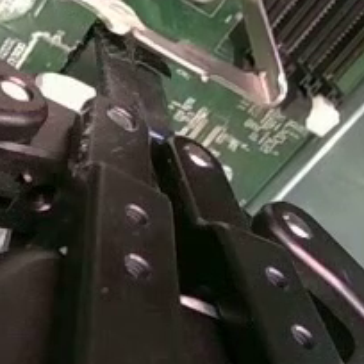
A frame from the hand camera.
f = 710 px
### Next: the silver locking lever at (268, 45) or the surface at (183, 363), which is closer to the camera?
the surface at (183, 363)

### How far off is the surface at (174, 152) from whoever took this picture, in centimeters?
about 13.3 cm

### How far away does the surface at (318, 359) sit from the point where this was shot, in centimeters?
about 8.8 cm

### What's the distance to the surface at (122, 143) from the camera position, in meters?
about 0.120 m

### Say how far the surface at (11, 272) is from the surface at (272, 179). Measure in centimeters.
about 18.0 cm

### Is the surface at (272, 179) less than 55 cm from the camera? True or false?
true

